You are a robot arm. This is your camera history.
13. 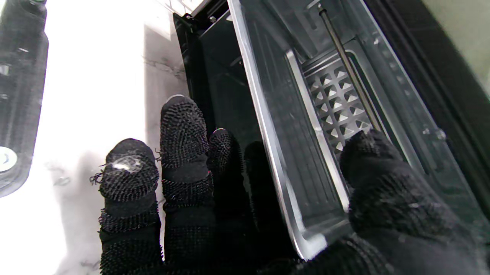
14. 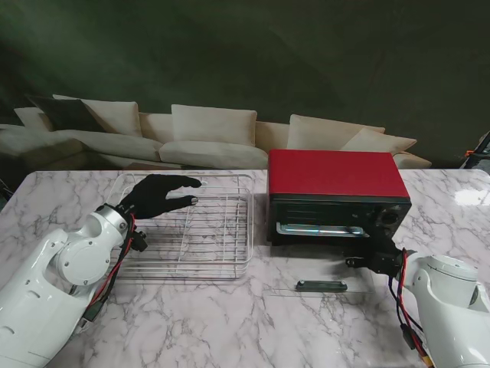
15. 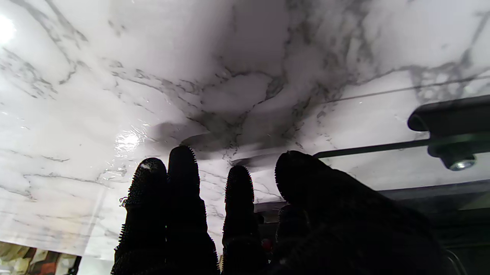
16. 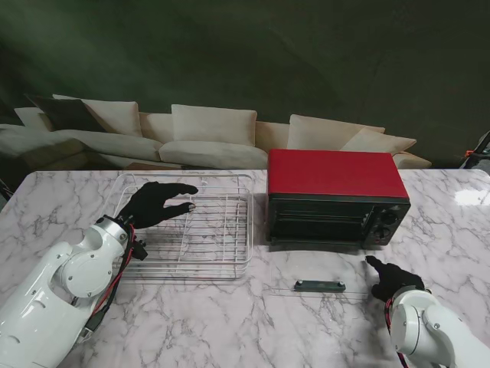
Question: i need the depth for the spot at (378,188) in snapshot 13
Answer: 6.1 cm

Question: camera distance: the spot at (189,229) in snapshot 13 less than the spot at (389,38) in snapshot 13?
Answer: yes

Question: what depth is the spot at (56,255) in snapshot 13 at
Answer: 10.7 cm

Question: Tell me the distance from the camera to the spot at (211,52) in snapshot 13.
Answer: 25.3 cm

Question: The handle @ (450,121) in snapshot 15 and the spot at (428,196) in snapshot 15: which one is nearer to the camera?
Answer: the handle @ (450,121) in snapshot 15

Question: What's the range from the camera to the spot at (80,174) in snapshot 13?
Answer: 12.9 cm

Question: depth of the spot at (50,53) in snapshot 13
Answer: 14.2 cm

